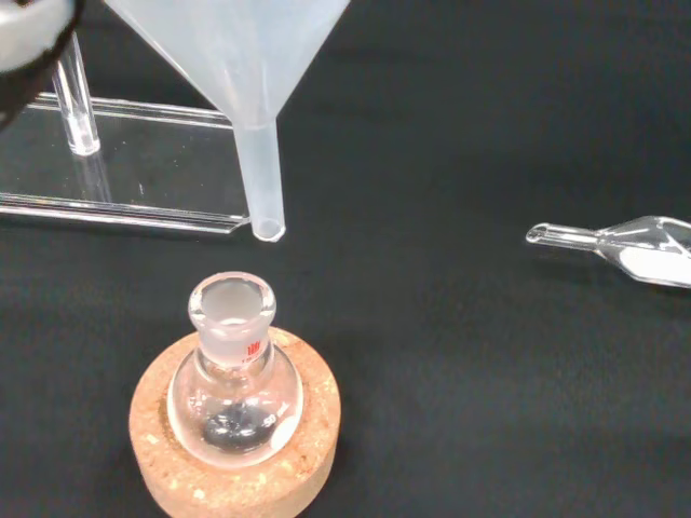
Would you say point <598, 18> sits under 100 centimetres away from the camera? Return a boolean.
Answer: True
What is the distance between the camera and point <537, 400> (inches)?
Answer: Somewhere near 11.8 inches.
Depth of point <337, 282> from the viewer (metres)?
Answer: About 0.336 metres.
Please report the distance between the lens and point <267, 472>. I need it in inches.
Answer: Somewhere near 9.2 inches.
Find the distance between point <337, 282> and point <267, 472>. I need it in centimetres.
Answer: Estimated: 12.3 centimetres.
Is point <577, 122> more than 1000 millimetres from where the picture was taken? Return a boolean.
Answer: False
